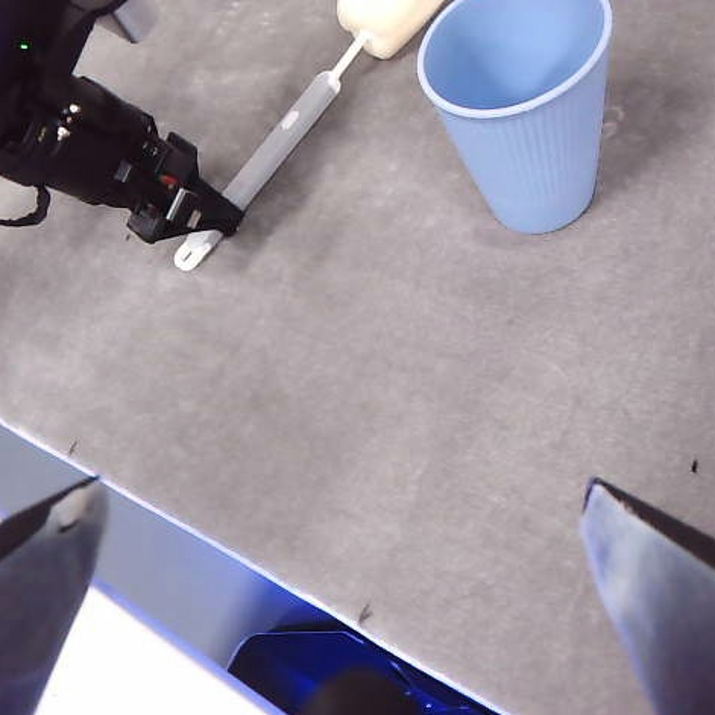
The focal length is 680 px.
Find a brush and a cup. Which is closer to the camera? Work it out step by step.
Brush: at (284, 137), depth ≈ 45.3 cm
Cup: at (519, 107), depth ≈ 27.8 cm
Comparison: 27.8 < 45.3
Closer: cup
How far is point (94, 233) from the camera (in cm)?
50.7
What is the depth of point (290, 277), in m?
0.42
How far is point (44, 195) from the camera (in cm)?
41.3
